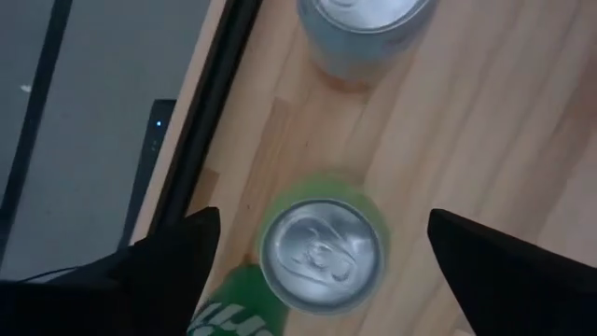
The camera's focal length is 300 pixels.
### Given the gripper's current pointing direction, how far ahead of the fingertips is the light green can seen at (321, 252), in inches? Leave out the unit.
0.4

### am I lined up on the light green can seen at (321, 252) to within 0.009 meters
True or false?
false

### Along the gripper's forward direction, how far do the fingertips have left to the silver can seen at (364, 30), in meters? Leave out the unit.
0.047

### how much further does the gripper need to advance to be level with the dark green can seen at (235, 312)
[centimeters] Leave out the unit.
4.1

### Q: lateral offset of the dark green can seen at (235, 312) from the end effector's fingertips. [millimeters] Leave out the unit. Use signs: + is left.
49

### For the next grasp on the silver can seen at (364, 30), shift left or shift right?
right

